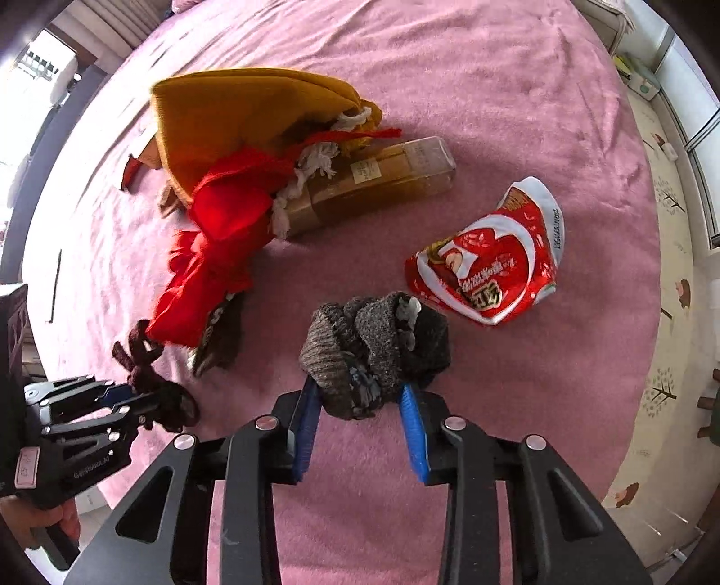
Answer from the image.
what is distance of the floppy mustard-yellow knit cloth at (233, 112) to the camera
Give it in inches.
~3.9 inches
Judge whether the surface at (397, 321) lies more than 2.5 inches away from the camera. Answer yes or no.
yes
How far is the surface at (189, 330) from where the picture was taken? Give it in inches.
~4.8 inches
